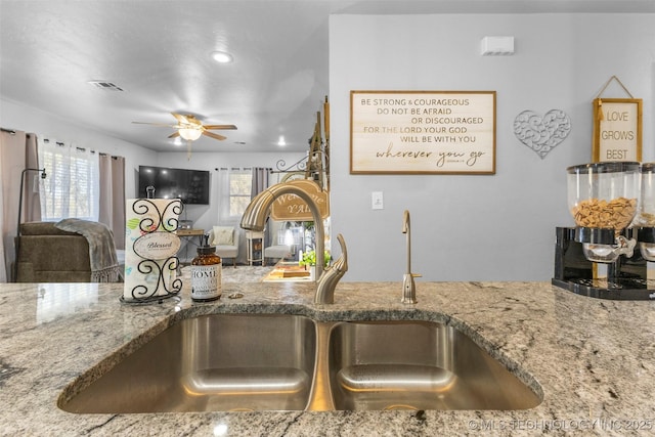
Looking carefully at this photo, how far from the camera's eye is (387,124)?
213cm

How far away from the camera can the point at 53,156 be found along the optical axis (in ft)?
15.0

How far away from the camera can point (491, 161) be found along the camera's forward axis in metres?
2.13

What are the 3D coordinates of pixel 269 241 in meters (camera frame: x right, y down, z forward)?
(-1.22, 0.48, 7.19)

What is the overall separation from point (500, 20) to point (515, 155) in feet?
2.76

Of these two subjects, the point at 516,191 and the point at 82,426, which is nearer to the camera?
the point at 82,426

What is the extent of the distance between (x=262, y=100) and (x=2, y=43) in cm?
210

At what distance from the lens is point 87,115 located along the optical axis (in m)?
4.37

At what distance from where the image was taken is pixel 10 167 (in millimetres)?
3896

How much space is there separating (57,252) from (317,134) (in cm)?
303

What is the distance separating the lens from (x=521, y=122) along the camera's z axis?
6.98ft

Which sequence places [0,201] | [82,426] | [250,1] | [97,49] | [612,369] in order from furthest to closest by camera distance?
[0,201]
[97,49]
[250,1]
[612,369]
[82,426]

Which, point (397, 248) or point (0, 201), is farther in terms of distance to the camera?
point (0, 201)

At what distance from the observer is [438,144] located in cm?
213

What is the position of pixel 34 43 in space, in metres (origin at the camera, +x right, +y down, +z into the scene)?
(-2.14, -1.28, 2.49)

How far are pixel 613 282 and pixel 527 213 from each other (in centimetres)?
122

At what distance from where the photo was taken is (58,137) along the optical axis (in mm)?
4641

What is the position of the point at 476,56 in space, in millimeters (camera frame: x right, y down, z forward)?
(934, -1014, 2133)

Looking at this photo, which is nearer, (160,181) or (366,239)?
(366,239)

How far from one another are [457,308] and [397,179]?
53.4 inches

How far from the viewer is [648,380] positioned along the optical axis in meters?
0.51

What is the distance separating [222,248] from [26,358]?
6.04 meters

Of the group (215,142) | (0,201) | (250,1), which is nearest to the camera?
(250,1)
